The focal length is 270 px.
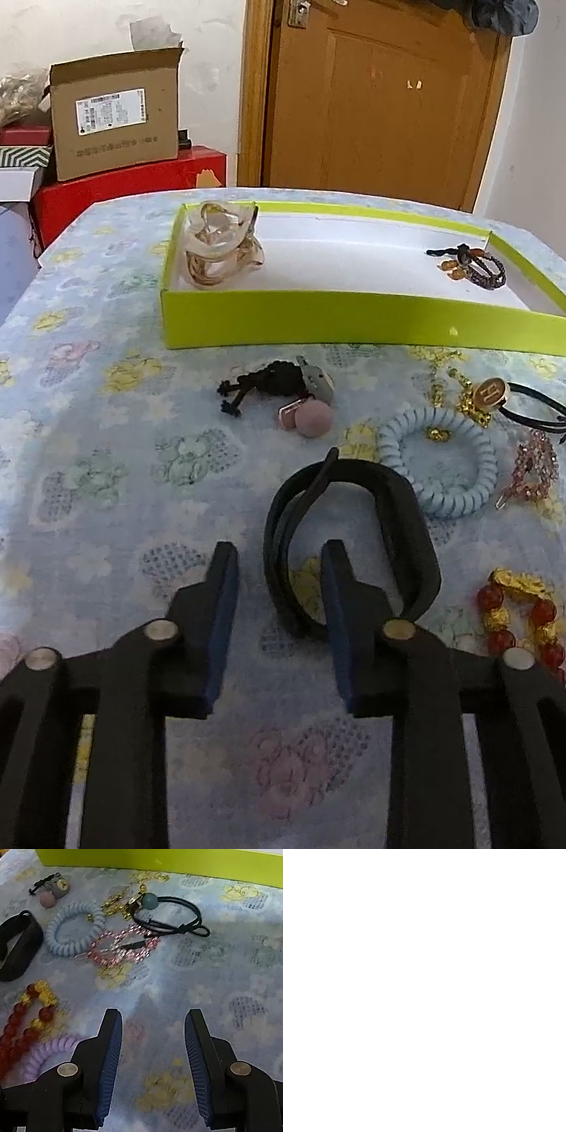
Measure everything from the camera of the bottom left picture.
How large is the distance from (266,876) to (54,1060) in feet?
0.67

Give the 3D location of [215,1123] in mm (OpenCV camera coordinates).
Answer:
(21, 40, 71)

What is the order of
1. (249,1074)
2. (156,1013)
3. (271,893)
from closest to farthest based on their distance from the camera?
(249,1074) < (156,1013) < (271,893)

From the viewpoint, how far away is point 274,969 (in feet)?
0.52

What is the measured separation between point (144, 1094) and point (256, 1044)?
6.7 cm

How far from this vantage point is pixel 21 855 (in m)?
0.32

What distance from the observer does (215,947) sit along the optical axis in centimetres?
17.6

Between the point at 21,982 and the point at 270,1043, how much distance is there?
0.592 feet

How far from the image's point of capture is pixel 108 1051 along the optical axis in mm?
95

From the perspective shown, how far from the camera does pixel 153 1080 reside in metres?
0.14

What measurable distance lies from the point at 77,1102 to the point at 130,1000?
0.332ft

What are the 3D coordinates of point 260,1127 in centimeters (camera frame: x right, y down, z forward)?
(2.9, 3.6, 5.8)

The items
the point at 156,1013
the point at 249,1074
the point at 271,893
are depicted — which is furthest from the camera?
the point at 271,893

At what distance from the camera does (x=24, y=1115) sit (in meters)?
0.07

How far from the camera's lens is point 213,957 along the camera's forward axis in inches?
6.78

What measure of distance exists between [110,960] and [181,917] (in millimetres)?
62

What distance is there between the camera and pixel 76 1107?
0.07 metres

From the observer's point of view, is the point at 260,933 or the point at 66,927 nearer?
the point at 260,933

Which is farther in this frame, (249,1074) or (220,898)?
(220,898)

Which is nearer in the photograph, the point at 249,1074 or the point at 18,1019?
the point at 249,1074

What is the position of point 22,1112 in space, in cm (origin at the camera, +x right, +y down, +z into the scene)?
(-3.6, 3.8, 7.1)

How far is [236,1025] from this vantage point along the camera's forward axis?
0.15 meters

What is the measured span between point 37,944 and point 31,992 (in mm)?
46
